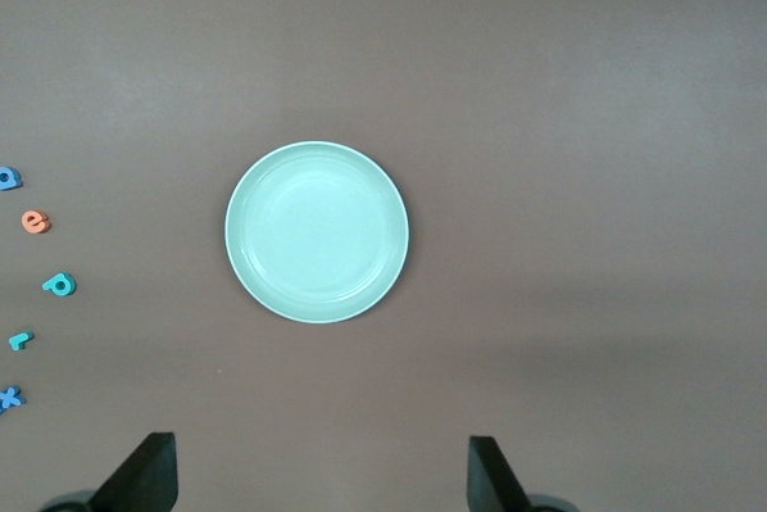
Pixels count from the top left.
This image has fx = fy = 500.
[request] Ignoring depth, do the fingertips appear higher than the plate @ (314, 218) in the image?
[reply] No.
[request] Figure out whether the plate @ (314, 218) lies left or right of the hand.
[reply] It's left for the plate.
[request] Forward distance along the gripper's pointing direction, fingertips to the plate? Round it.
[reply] The plate is 0.40 metres ahead.
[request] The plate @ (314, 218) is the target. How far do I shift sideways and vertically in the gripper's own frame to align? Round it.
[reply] Shift 0.04 metres to the left and 0.07 metres up.
